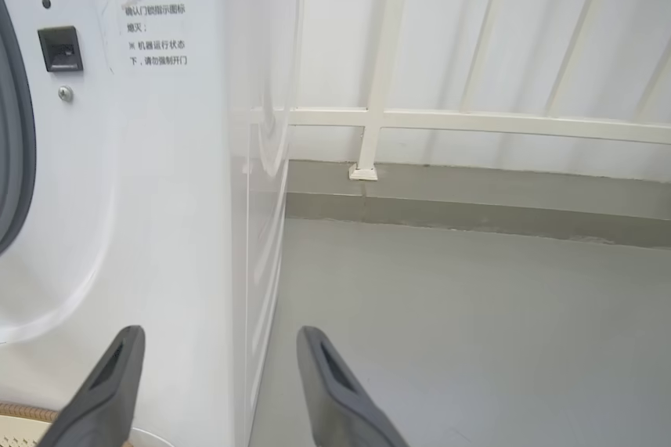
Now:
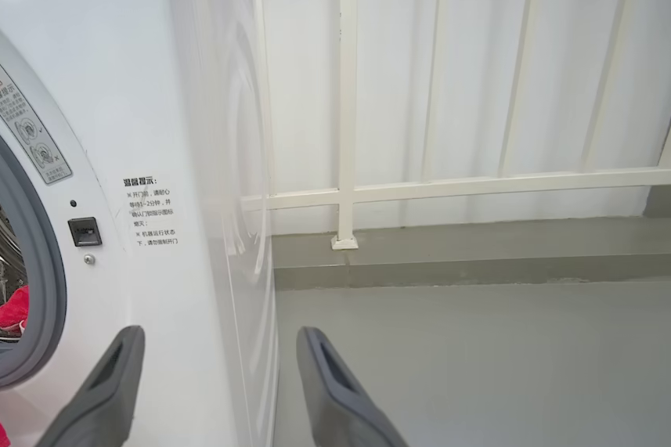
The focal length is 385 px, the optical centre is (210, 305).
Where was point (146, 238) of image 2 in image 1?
[143, 53]
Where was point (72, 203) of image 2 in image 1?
[45, 3]
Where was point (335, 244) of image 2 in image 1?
[353, 173]
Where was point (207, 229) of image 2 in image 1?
[231, 50]
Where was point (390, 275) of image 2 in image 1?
[407, 213]
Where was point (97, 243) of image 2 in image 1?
[76, 67]
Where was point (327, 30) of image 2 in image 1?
out of view
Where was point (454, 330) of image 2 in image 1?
[467, 277]
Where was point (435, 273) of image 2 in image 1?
[455, 216]
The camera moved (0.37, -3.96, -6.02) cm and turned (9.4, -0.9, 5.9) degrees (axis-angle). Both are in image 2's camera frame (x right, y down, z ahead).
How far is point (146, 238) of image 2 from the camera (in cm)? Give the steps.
In image 1: (143, 53)
Lens distortion: small
Without the rotation = (143, 53) rotated by (-9.4, 0.9, -5.9) degrees = (134, 143)
Shift in y = 143 - 238 = -95 px
Pixels from centre = 143 - 305 = -162 px
Depth = (focal length * move down - pixels from centre * move ahead) / shift = (385 * (-3.96) - (-162) * (-6.02)) / (-95) = (-1524.6 - 975.24) / (-95) = -2499.84 / (-95) = 26.3 cm
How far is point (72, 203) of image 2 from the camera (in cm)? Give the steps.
In image 1: (45, 3)
Lens distortion: too large to triangulate
Estimated depth ≈ 27.9 cm
